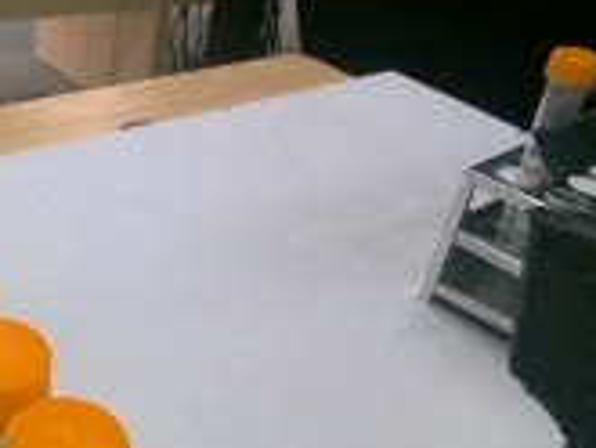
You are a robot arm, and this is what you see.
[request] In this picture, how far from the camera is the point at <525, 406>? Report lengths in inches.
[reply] 13.9 inches or so.
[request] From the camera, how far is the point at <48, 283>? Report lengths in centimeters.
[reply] The camera is 34.6 centimeters from the point at <48, 283>.
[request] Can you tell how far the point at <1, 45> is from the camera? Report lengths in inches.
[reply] 94.5 inches.
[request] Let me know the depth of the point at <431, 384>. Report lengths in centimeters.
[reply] Approximately 35.1 centimeters.
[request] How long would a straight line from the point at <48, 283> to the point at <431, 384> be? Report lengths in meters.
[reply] I'd say 0.175 meters.
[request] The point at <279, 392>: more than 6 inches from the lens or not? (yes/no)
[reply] yes
